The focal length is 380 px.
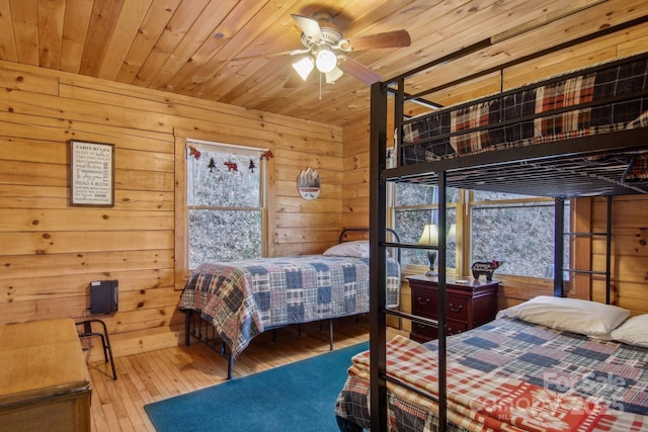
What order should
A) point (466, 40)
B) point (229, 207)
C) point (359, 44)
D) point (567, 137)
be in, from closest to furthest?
point (567, 137) < point (359, 44) < point (466, 40) < point (229, 207)

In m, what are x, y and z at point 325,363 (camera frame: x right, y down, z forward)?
(0.01, 1.21, 3.11)

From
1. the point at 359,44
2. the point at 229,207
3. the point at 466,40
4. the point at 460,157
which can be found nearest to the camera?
the point at 460,157

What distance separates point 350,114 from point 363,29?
192cm

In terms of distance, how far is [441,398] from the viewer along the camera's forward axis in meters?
1.29

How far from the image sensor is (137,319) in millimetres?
3420

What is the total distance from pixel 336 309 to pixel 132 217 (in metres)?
2.02

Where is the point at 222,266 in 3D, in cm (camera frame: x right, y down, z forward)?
(-86, 43, 319)

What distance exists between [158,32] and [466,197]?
2.89 m

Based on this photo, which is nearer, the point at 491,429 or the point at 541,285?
the point at 491,429

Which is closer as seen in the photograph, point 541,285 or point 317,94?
point 541,285

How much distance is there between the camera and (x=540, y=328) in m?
2.26

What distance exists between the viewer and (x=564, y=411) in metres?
1.25

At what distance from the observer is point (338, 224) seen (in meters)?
4.88

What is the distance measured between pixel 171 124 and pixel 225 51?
120 centimetres

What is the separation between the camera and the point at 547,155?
1102 mm

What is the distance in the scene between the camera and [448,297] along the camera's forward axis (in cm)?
315

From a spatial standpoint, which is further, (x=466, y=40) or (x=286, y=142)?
(x=286, y=142)

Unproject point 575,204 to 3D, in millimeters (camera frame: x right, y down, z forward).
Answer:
(1853, -82, 2795)

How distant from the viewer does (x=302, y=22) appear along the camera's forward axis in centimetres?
200

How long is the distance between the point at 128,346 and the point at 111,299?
1.48 feet

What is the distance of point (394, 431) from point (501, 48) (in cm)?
258

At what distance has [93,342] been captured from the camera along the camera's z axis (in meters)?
3.23
